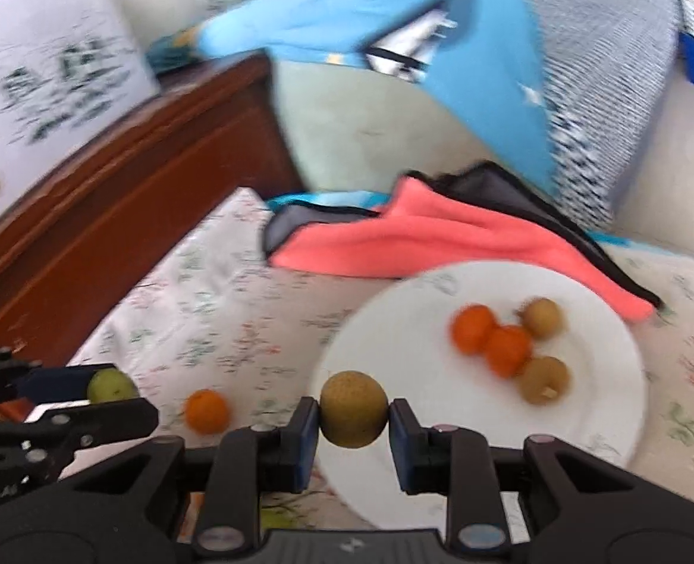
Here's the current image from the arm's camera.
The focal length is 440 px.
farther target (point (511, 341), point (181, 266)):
point (181, 266)
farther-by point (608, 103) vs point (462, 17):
9.1 inches
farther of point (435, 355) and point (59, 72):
point (59, 72)
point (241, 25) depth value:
17.7 inches
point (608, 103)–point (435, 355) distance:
19.9 inches
